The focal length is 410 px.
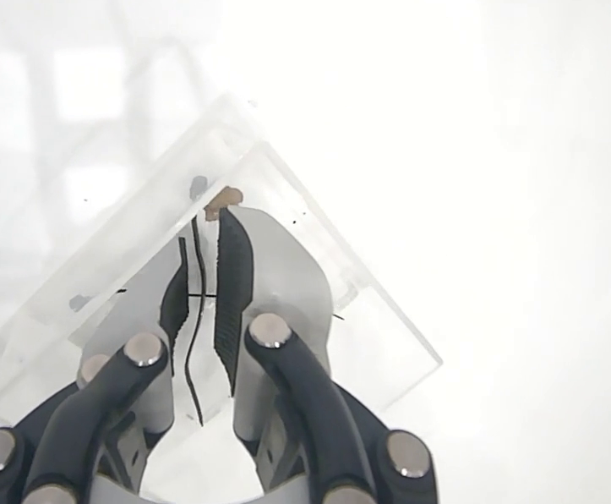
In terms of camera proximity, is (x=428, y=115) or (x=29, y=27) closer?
(x=29, y=27)

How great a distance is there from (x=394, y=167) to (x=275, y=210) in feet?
0.152

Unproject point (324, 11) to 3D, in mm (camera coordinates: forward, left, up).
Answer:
(119, -6, 72)

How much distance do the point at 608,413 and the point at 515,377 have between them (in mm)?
112

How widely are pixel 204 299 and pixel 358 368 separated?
82mm

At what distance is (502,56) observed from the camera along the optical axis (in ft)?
0.498

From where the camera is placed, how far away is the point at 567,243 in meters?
0.213

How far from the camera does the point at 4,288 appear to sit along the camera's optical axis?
0.118 metres

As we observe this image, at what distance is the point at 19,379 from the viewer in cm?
13.4

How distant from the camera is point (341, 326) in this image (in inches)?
7.11

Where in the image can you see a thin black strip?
(195, 331)

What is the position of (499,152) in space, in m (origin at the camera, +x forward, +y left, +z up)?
(0.172, -0.074, 0.039)

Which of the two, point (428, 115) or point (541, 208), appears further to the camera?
point (541, 208)

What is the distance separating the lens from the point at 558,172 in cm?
18.9

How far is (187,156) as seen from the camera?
0.123 m

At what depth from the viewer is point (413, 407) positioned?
8.82 inches

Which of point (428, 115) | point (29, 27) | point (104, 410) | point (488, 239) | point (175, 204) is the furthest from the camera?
point (488, 239)

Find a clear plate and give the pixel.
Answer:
(366,315)

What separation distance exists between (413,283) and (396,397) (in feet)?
0.207
